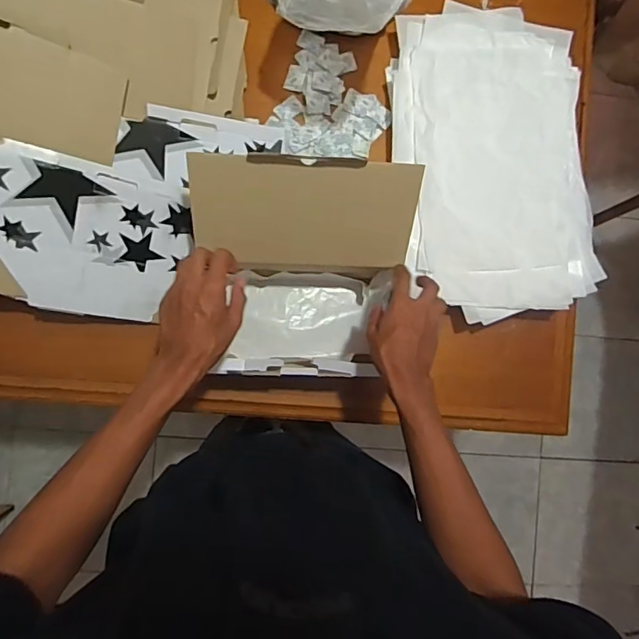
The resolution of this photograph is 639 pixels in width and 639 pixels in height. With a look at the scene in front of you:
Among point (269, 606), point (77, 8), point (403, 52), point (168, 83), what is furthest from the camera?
point (403, 52)

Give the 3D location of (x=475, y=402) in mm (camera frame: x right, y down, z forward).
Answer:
(249, 132, 787)

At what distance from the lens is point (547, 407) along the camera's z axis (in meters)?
0.775

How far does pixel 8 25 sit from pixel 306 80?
1.258ft

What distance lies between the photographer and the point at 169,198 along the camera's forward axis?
656mm

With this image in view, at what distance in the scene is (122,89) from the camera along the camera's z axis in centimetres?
62.9

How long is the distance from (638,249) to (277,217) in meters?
1.427

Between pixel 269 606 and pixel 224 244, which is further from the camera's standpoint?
pixel 224 244

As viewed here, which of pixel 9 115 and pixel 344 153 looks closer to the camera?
pixel 9 115

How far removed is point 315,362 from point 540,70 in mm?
578

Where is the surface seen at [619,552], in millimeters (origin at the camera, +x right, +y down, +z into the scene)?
(958, 744, 1573)

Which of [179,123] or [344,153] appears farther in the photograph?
[344,153]

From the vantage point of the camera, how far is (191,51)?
2.201ft

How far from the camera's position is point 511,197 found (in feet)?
2.510

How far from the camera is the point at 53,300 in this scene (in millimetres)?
652

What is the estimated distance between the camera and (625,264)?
5.302 feet

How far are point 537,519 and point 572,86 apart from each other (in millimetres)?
1249

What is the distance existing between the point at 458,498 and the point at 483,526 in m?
0.033

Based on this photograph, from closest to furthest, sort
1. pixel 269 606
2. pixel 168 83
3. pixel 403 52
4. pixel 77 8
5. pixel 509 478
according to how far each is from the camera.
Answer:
pixel 269 606, pixel 77 8, pixel 168 83, pixel 403 52, pixel 509 478

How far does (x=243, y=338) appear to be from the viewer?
73.5 centimetres

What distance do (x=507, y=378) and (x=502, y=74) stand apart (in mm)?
476

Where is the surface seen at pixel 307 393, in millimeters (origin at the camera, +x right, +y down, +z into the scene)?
(-18, 112, 751)

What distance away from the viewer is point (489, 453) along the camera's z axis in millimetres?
1485
